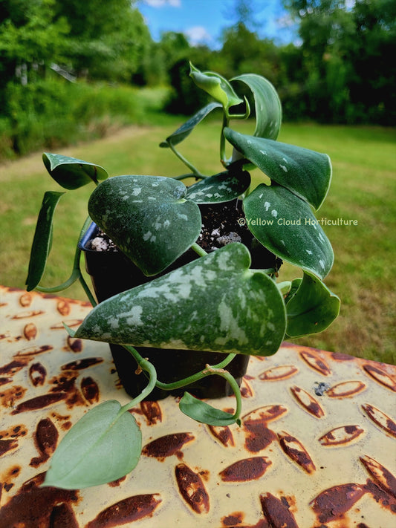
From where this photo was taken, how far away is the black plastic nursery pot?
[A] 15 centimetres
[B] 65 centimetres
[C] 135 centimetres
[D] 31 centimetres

D

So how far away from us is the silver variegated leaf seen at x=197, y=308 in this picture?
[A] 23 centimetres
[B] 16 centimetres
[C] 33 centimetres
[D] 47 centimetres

A

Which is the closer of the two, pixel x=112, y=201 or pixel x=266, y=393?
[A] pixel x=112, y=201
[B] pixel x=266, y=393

A

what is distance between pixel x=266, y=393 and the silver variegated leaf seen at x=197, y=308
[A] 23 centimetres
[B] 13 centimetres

B

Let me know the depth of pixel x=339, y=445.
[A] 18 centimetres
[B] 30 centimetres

B

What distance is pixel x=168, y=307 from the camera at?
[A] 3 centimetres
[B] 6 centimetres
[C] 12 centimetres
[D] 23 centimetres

D

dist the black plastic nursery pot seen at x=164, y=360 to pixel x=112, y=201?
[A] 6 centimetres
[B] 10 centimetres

B

